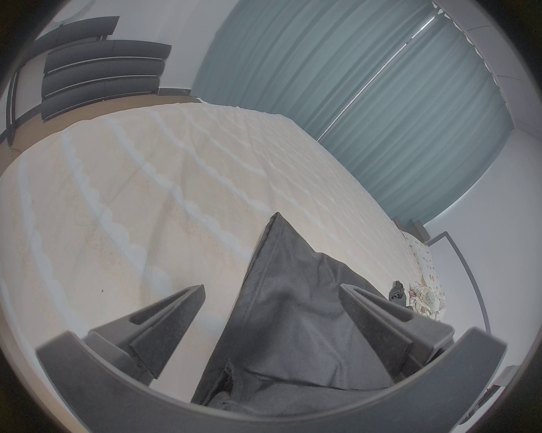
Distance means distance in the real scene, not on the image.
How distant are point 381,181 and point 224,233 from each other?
1747mm

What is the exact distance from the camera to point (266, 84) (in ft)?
3.931

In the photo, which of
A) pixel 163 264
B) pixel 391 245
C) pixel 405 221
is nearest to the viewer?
pixel 163 264

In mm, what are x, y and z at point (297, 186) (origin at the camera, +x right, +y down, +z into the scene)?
(66, -72, 342)

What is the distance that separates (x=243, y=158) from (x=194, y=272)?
236mm

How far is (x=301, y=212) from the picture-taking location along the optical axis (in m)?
0.280

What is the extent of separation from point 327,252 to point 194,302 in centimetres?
23.2

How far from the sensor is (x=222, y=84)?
52.12 inches

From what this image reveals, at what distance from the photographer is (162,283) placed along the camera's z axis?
0.317ft

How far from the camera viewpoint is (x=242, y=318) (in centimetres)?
11.1

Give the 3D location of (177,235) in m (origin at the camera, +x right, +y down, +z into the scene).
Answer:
(-0.090, 0.019, 0.128)

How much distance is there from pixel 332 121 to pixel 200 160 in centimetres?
146.2

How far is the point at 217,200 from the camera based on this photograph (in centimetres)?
18.5

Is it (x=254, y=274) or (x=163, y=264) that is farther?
(x=254, y=274)

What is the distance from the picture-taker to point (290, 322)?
12.9 centimetres

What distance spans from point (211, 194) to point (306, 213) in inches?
7.20

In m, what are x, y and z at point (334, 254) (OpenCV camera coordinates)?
(0.122, 0.074, 0.259)

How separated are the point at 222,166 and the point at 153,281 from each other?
0.642ft

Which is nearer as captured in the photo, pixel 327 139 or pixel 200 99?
pixel 327 139

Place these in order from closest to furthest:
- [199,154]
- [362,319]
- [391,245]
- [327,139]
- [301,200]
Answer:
[362,319] → [199,154] → [301,200] → [391,245] → [327,139]

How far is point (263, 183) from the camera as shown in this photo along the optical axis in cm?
26.4

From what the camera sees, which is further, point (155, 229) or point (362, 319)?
point (155, 229)

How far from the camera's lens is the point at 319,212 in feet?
1.065
